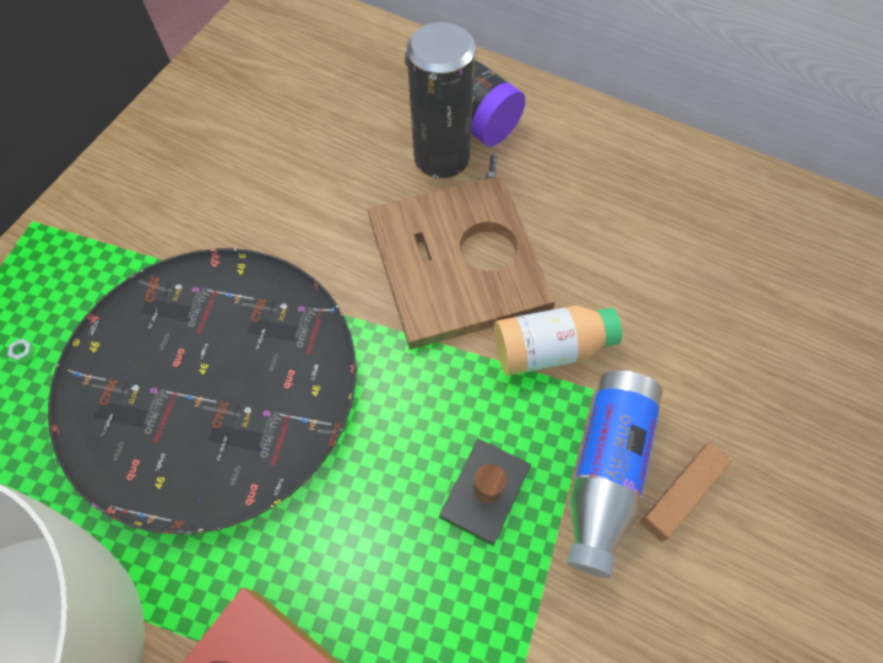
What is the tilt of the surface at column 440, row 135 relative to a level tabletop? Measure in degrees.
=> 90 degrees.
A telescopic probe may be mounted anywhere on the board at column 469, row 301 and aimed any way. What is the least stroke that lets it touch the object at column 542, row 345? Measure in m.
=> 0.008 m.
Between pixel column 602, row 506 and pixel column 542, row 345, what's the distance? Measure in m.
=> 0.124 m.
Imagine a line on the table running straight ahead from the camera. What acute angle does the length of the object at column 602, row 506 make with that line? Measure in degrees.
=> 19 degrees.
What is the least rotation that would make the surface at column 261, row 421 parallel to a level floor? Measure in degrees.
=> 0 degrees.
